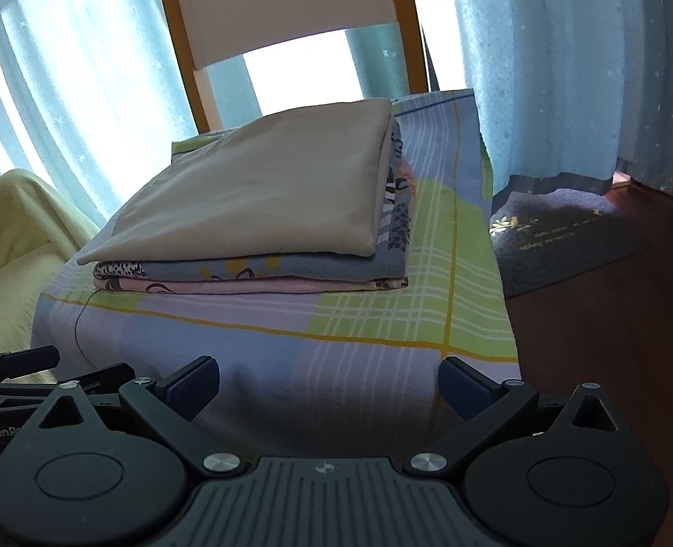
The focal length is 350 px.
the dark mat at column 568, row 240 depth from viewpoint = 85 cm.
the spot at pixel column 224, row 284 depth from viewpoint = 25 cm.
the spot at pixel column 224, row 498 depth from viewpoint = 5 cm.
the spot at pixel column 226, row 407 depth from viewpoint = 22 cm.
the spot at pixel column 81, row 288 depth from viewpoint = 34 cm.
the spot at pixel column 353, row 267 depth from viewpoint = 22 cm.
